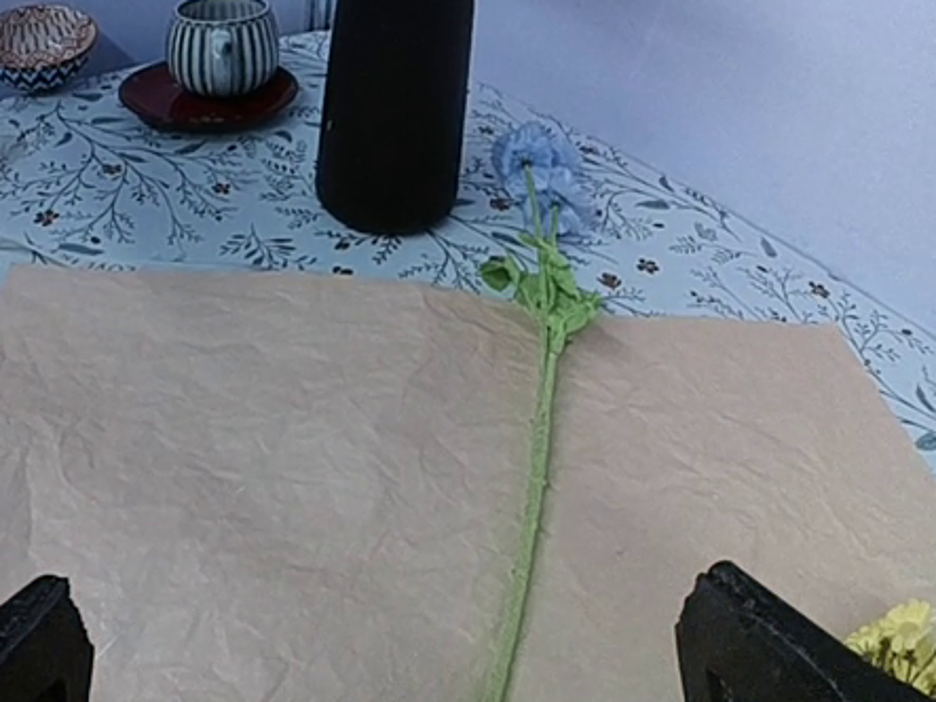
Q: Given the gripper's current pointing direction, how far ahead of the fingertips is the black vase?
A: 0.357 metres more.
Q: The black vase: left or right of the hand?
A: Right, no doubt.
